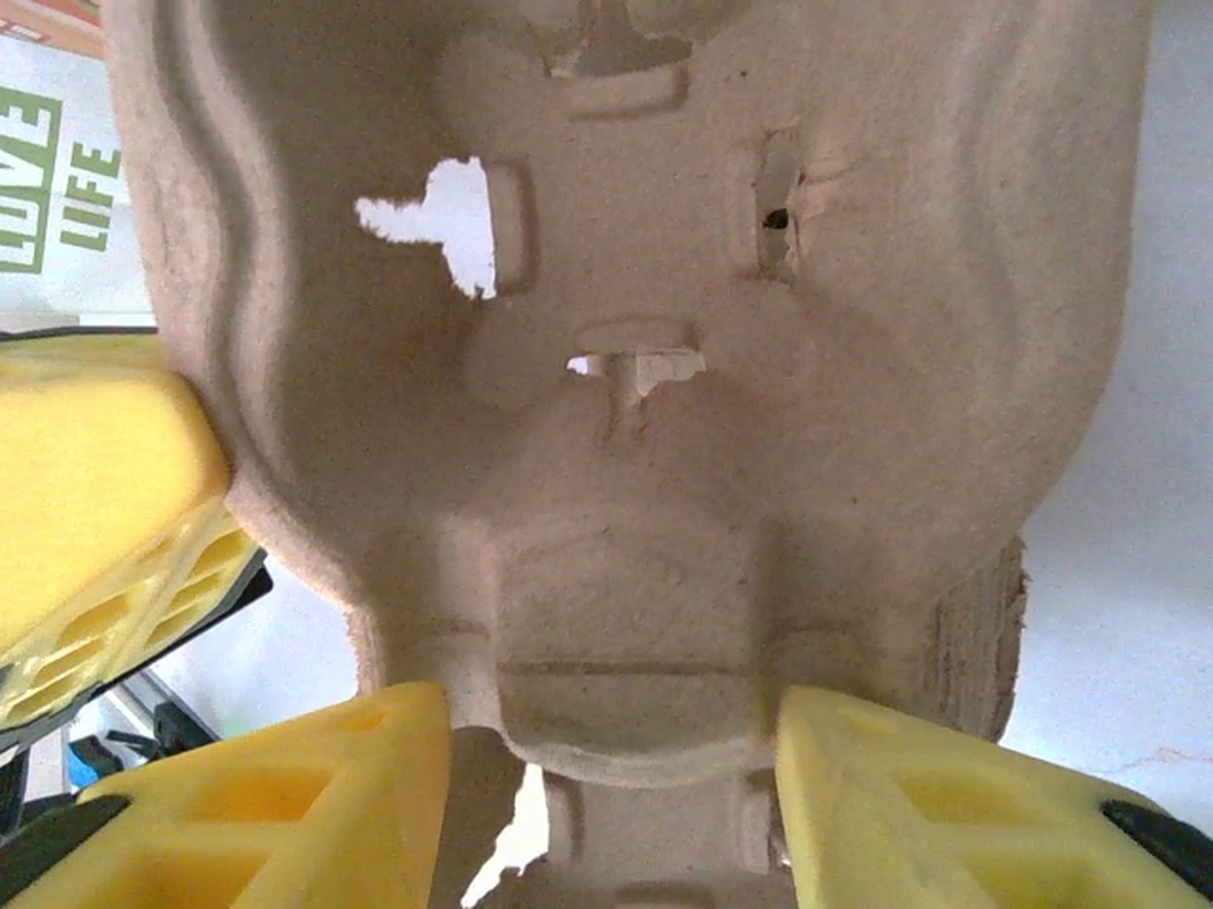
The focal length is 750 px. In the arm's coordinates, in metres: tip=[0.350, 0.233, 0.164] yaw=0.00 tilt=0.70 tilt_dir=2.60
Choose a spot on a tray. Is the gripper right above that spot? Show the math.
Tray: at (626, 285)
Spot straight below the gripper: (613, 720)
Gap right in the image ≈ -0.007 m
Gap up in the image ≈ 0.055 m
Image right, in the arm's axes = (cos(yaw), sin(yaw)) = (cos(0.00), sin(0.00)) = (1.000, 0.000)
Image up, in the arm's axes = (-sin(yaw), cos(yaw)) = (0.000, 1.000)
Move = gap right × image right + gap up × image up = -0.007 × (1.000, 0.000) + 0.055 × (0.000, 1.000) = (-0.007, 0.055) m
Target = tip + move = (0.350, 0.233) + (-0.007, 0.055) = (0.343, 0.288) m
Distance to move = √((-0.007)² + 0.055²) = 0.055 m
Lined up (within 0.02 m)? 0.055 ≥ 0.02, so no
